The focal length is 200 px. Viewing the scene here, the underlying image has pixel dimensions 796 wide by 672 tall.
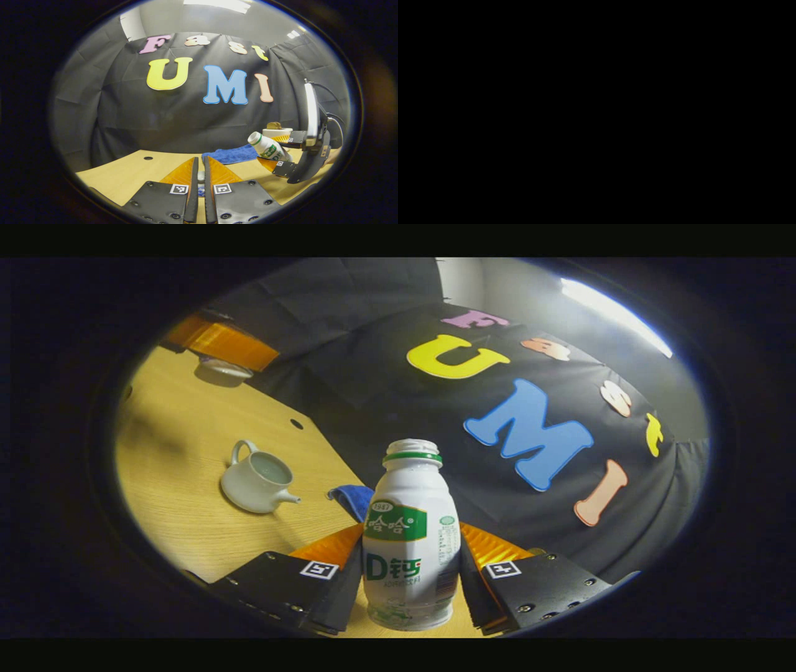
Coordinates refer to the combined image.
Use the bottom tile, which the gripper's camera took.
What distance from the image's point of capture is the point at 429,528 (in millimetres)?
102

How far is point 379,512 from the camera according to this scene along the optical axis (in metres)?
0.111

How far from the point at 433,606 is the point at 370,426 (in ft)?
2.539

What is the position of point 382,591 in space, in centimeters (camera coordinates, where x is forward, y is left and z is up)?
(9.4, 0.7, -7.8)

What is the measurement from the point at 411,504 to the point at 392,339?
0.942 meters

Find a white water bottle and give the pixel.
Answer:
[407,548]

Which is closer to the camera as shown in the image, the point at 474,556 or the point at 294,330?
the point at 474,556

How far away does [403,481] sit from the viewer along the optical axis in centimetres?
11.5

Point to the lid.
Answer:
(225, 369)

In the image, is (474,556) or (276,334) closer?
(474,556)

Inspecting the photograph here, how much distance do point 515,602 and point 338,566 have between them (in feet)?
0.249

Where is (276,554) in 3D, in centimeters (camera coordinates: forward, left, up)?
(7.9, 5.8, -4.9)

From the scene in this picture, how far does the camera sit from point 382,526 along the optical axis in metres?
0.106

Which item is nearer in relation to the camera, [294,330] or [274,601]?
[274,601]

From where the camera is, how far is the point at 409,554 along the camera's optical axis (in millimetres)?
97

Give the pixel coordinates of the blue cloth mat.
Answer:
(348, 497)

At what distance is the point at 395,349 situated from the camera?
76.9 centimetres

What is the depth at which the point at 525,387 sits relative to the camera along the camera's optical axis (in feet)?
1.903

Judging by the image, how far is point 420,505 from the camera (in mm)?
106

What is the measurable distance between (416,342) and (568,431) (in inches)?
29.62

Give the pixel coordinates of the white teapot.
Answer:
(258, 479)
